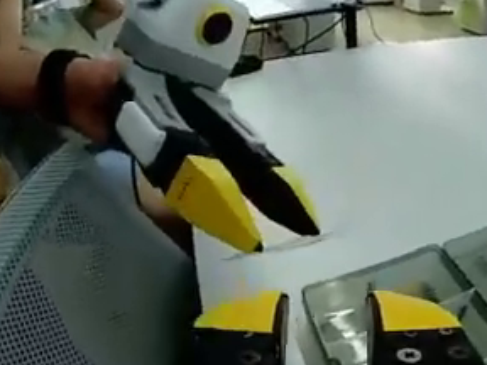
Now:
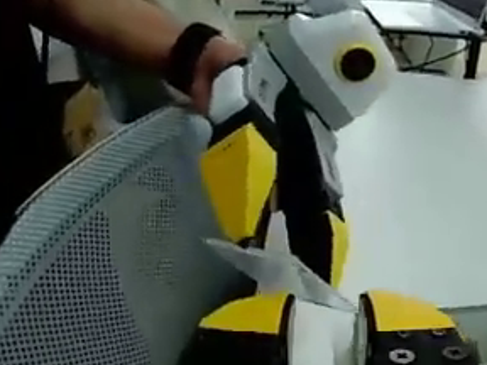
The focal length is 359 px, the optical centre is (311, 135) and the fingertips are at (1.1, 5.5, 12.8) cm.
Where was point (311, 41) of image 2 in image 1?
[166, 29]
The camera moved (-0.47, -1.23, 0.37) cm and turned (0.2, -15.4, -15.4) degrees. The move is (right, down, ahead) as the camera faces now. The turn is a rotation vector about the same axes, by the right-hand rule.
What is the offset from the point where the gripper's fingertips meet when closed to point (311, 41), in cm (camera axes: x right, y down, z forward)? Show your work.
Same point in image 1: (166, 29)
Lens distortion: too large to triangulate
Depth by eye: about 21.3 cm
Right of the camera = (x - centre x) * depth / focal length = (311 - 311) * 21.3 / 359 = 0.0 cm
Down from the camera = (y - centre y) * depth / focal length = (41 - 135) * 21.3 / 359 = -5.6 cm
From the fingertips = (right, down, depth) - fingertips = (0.0, -5.6, 21.3) - (1.1, 5.5, 12.8) = (-1.1, -11.1, 8.5) cm
Between the fingers? no
